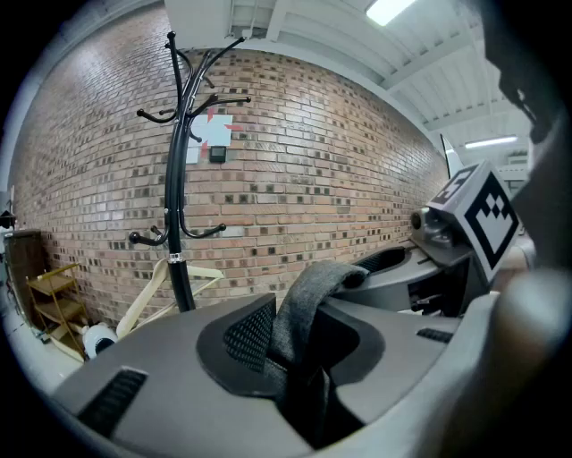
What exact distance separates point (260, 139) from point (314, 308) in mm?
853

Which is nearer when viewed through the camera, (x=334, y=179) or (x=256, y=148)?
(x=256, y=148)

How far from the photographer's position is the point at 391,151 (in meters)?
1.075

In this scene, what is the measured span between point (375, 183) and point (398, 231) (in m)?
0.593

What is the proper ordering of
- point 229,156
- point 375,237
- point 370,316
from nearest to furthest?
point 370,316 < point 229,156 < point 375,237

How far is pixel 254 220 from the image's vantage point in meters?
0.730

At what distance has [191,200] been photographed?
2.020 ft

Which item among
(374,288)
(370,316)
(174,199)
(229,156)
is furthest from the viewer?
(229,156)

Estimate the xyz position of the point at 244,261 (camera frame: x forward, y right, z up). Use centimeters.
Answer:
(73.0, -24.3, -19.2)

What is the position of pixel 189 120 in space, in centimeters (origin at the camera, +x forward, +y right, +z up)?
(27.1, -27.6, 30.5)

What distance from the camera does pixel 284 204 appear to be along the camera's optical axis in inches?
30.53

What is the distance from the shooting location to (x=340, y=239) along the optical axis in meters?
0.924

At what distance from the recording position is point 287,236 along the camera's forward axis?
797 millimetres

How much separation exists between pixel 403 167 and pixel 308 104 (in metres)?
1.228

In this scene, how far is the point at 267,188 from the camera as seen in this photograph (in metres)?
0.737

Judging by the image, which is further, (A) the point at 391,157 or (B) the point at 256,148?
(A) the point at 391,157

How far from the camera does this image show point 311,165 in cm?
80.8

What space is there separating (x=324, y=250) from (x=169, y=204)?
0.850m

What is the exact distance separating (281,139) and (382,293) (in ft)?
2.891

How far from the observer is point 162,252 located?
57.9cm

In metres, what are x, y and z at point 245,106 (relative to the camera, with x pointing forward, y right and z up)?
(0.642, -0.258, 0.741)

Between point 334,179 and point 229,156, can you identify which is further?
point 334,179

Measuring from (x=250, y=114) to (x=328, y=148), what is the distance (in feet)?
1.822
